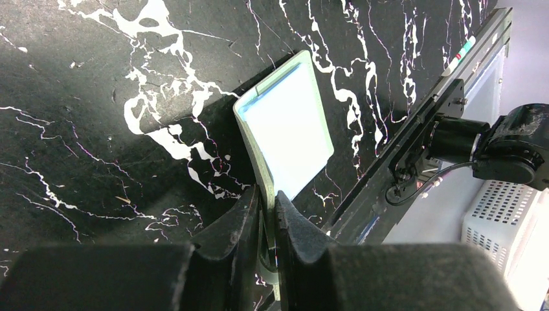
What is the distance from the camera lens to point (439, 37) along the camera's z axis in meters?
0.352

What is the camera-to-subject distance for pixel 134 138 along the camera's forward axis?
0.157 metres

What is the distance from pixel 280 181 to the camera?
0.229 metres

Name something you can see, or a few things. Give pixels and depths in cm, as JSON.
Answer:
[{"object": "black marbled table", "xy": [97, 78], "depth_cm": 13.8}, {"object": "small grey-green folding card holder", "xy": [288, 133], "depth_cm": 22.4}]

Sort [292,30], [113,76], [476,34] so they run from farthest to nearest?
[476,34], [292,30], [113,76]

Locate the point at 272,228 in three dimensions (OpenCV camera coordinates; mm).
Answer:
(1, 32, 127)

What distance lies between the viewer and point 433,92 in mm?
381

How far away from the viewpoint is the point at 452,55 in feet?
1.281

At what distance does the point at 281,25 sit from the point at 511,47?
1.890 ft

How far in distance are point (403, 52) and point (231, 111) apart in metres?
0.227

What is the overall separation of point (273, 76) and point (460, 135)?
290 millimetres

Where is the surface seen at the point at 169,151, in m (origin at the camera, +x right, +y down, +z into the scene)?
(-0.061, -0.004, 0.172)

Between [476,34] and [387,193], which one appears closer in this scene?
[387,193]

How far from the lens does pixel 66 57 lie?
0.129 m

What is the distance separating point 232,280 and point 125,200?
0.126 meters

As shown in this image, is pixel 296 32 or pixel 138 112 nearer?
pixel 138 112

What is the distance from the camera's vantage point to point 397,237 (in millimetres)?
432

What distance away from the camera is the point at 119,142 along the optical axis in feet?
0.500
